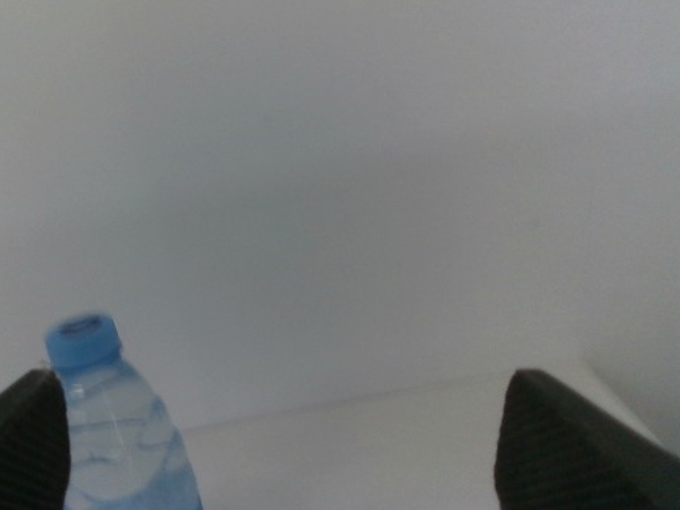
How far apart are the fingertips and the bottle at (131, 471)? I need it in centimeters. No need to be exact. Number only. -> 23
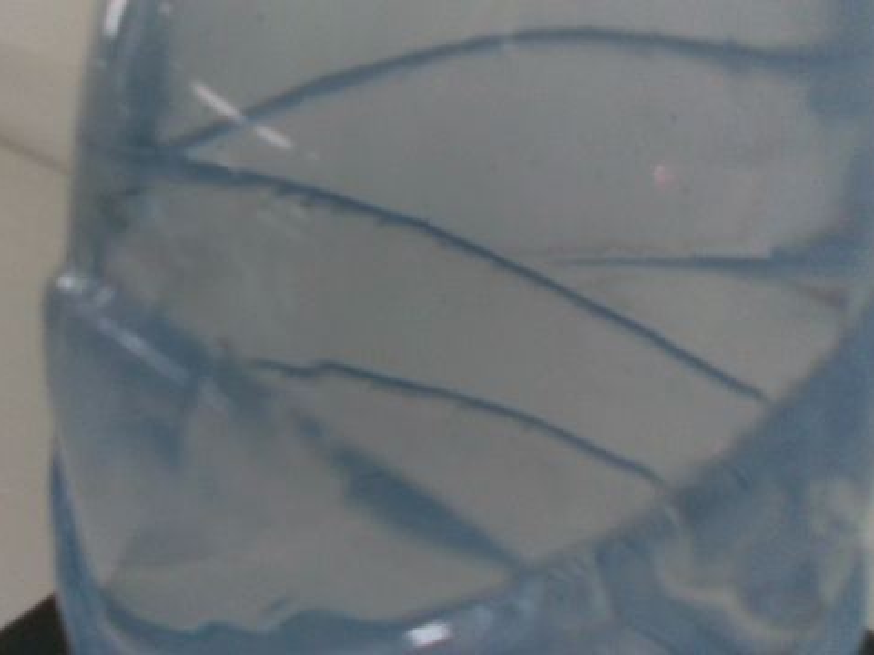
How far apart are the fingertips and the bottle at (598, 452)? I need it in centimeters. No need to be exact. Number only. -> 17
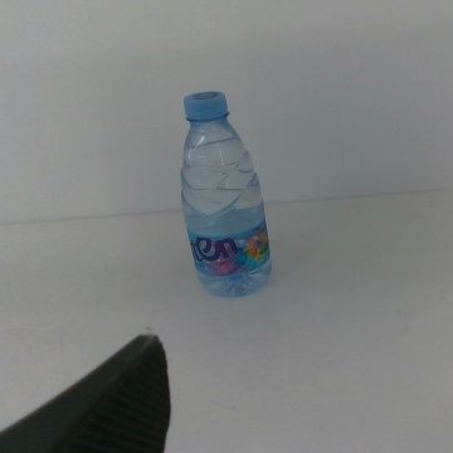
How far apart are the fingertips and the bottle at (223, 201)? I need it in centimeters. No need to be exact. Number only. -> 34
